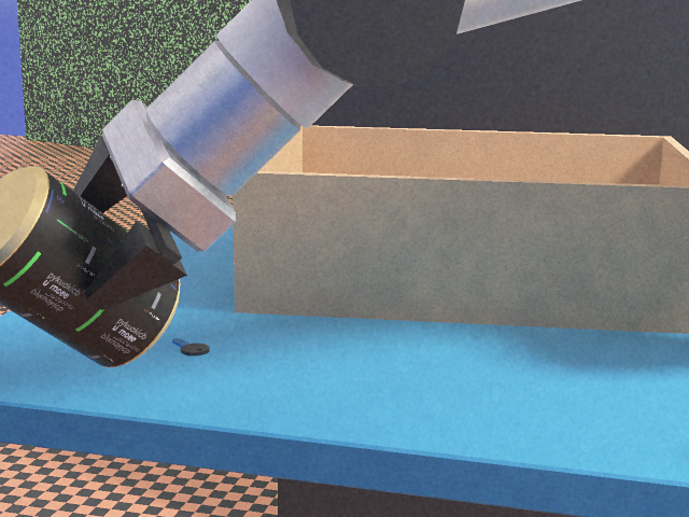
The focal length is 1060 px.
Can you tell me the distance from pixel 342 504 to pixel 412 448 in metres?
1.077

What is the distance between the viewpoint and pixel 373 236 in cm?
87.0

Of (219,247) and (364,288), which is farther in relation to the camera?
(219,247)

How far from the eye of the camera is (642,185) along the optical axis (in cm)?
83.4

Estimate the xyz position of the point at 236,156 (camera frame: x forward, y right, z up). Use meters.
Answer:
(0.577, -0.058, 0.055)

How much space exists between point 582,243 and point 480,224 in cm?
8.3

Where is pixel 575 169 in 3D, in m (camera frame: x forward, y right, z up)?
(1.123, 0.245, 0.094)

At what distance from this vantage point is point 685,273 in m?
0.844

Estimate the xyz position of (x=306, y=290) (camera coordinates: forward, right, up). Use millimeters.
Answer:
(889, -32, -27)

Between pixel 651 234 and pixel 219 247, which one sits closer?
pixel 651 234

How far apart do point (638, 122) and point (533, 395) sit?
2.612 ft

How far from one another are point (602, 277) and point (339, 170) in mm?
387

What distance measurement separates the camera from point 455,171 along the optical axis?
1.140m

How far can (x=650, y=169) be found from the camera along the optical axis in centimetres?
111.3

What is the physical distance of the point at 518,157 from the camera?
1128 mm

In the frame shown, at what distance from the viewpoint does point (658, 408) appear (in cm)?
70.4

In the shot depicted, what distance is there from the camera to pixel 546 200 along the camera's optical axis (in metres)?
0.844

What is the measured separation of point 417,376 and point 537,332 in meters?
0.145

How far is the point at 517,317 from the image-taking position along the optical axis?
871 millimetres

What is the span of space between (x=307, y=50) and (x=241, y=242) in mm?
362
